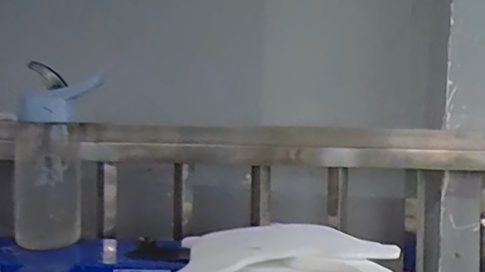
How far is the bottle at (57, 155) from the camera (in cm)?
60.5
